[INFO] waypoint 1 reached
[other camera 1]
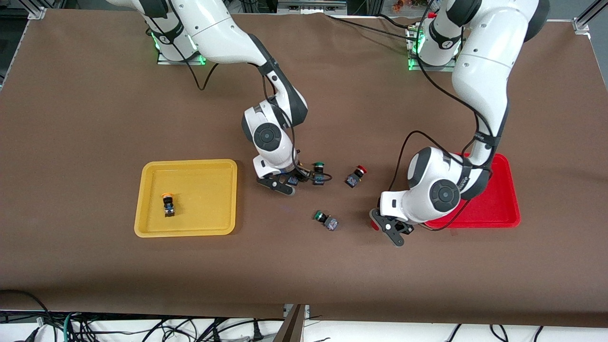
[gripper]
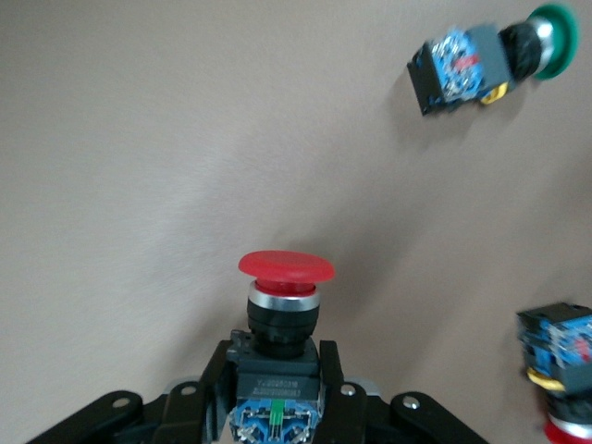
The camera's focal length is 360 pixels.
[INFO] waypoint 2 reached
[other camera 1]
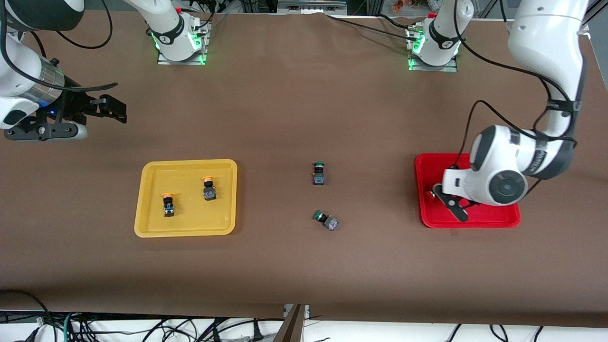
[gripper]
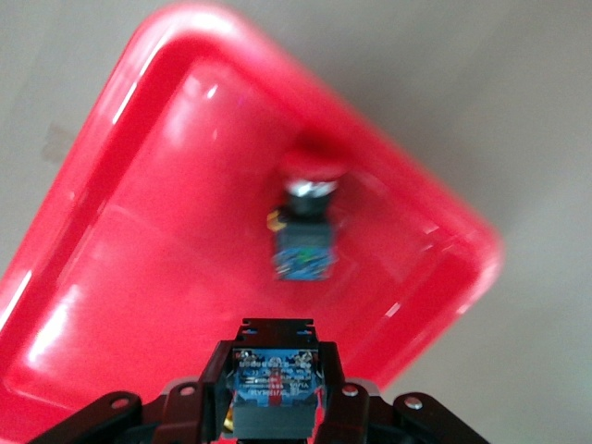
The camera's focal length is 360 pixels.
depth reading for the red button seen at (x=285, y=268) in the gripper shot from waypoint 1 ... 13.6 cm
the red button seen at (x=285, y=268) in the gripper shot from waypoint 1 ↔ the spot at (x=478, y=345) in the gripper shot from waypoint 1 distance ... 15.1 cm
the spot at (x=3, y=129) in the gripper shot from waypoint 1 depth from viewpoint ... 18.6 cm
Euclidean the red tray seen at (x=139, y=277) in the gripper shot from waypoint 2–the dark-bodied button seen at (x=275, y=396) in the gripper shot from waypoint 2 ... 15.0 cm
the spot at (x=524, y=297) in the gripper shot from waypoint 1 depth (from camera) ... 21.9 cm
